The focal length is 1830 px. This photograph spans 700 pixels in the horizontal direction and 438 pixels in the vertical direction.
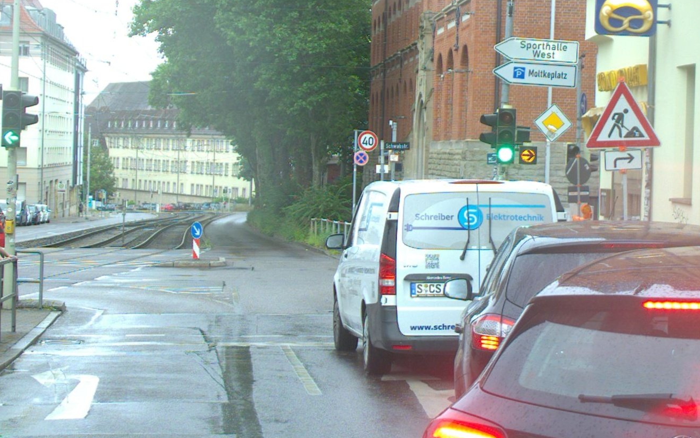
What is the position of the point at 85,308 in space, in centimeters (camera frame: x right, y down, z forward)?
(-402, 134, 2771)

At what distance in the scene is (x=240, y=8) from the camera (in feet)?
253

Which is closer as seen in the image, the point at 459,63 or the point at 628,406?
the point at 628,406

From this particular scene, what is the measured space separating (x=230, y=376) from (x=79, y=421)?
3.79 metres

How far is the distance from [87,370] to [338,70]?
6127 centimetres

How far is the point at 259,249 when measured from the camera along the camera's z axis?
45.6 meters

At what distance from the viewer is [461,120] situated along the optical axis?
60328 mm

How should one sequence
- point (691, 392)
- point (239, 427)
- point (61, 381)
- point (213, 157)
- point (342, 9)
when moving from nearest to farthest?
point (691, 392), point (239, 427), point (61, 381), point (213, 157), point (342, 9)

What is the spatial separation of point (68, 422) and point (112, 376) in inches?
140

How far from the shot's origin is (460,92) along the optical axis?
60.4 m

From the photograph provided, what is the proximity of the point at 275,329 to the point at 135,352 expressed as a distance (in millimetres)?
3848

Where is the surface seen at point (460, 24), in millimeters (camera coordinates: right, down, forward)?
(3733, -6496, 61704)

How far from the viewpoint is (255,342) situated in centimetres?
2117

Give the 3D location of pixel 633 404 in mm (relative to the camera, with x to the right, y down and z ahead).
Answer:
(697, 452, 4496)

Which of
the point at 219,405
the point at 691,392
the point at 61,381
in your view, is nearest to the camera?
the point at 691,392

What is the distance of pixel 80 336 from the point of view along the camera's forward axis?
22.4 m

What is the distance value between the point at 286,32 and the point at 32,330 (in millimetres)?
53671

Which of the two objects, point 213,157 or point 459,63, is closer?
point 213,157

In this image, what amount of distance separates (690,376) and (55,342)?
1772 centimetres

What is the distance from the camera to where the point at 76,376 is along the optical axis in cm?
1700

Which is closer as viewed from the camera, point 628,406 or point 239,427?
point 628,406

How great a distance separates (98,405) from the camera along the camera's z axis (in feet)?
47.9

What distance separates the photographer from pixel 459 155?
2342 inches
